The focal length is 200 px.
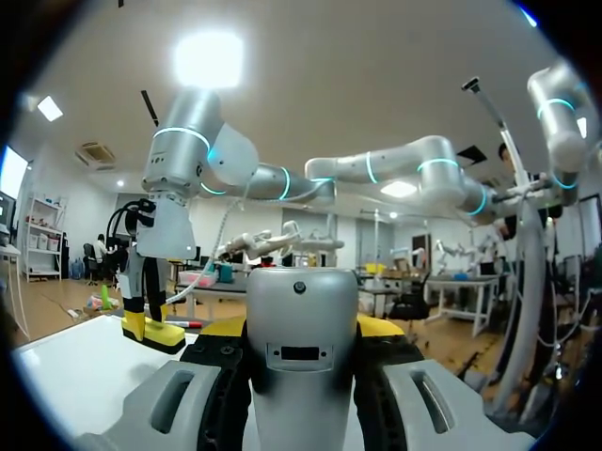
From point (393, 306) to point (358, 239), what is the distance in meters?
3.154

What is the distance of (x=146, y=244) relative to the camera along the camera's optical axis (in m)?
0.190

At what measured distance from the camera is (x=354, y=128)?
226.3cm

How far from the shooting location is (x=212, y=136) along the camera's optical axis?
267 mm

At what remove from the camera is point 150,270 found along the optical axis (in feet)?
0.745

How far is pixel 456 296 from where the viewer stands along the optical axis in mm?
2611

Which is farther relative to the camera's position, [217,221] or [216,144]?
[217,221]

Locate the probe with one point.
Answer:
(301, 318)

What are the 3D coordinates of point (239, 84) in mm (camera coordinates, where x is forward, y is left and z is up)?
(1535, 677, 1518)

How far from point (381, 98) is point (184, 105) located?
7.054 ft

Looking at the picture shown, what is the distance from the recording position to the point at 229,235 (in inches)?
175.51

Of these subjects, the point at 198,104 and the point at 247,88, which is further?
the point at 247,88

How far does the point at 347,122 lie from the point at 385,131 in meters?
0.525

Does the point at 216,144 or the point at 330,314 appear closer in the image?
the point at 330,314

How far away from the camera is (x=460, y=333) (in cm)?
184.8

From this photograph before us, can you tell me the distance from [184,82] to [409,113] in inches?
97.03

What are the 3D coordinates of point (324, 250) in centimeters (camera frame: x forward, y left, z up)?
(200.2, -18.5, -18.2)

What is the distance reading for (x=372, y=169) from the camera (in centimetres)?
53.1
